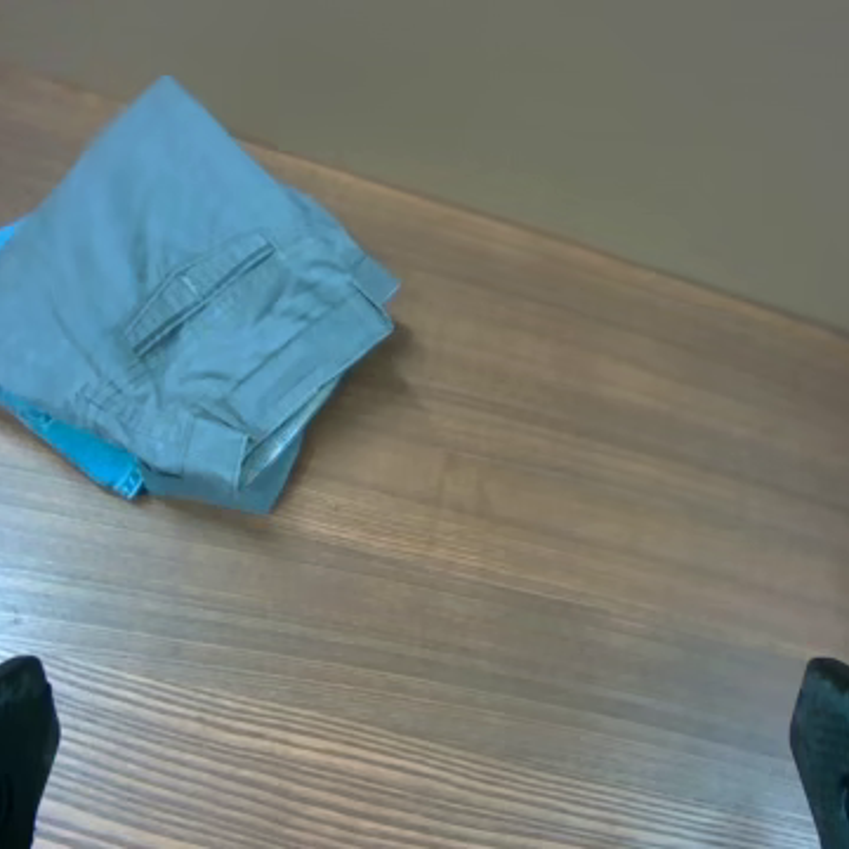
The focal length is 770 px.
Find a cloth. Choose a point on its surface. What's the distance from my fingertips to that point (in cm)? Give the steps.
Where the fingertips would meet: pixel (422, 696), depth: about 9.5 cm
Cloth: pixel (170, 314), depth: about 52.6 cm
Forward = object depth - fingertip depth = 52.6 - 9.5 = 43.1 cm
Right of the fingertips: about -17.7 cm
Down from the fingertips: about -11.0 cm
Straight-line distance = sqrt(forward^2 + right^2 + down^2) = sqrt(43.1^2 + (-17.7)^2 + (-11.0)^2) = 47.9 cm
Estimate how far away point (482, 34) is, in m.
0.609
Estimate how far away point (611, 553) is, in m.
0.617
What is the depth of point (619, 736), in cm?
54.4
